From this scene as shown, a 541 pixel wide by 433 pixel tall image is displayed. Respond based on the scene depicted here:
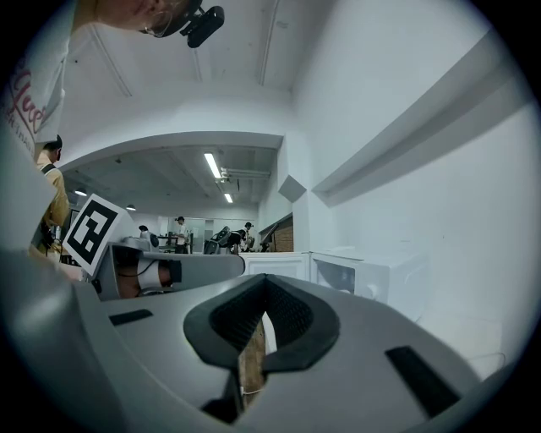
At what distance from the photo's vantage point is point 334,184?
0.928 meters

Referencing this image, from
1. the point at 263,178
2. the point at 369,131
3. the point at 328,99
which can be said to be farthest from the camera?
the point at 263,178

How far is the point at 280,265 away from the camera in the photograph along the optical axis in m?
0.598

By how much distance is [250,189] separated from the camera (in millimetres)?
5156

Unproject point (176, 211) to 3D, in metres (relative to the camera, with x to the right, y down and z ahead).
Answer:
(-4.311, -0.033, 5.206)

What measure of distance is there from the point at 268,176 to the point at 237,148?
3.868 feet

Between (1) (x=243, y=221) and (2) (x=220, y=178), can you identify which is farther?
(1) (x=243, y=221)

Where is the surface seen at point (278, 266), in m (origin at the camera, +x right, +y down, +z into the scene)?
(0.047, 0.270, 0.597)

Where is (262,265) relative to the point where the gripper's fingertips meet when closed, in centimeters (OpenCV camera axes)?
(-2.4, 20.6, 48.5)

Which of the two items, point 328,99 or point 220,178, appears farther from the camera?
point 220,178

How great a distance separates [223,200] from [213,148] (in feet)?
10.585

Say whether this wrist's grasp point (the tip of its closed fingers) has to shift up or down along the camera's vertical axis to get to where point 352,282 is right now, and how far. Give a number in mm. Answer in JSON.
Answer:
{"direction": "down", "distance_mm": 348}

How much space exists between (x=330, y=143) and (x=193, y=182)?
560.8cm

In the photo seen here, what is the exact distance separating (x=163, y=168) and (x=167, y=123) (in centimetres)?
385.0

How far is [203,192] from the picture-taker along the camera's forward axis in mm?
5557

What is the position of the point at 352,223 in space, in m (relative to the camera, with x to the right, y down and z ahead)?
(0.557, 0.079, 0.757)

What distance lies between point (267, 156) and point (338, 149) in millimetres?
2897

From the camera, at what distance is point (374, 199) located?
593 millimetres

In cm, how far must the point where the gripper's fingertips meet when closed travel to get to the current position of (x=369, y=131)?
69.9

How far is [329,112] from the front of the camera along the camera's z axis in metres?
0.724

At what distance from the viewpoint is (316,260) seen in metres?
0.604

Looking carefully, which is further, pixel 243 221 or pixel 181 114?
pixel 243 221

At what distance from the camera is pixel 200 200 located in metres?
5.524

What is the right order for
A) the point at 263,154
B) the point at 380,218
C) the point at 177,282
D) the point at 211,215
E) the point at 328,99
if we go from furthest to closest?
the point at 211,215, the point at 263,154, the point at 328,99, the point at 380,218, the point at 177,282

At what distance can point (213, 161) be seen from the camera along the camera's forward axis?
2973 millimetres

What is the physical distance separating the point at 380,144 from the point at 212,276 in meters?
0.762

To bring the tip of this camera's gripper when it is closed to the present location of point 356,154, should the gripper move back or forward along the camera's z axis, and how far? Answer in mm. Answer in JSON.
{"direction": "forward", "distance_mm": 438}
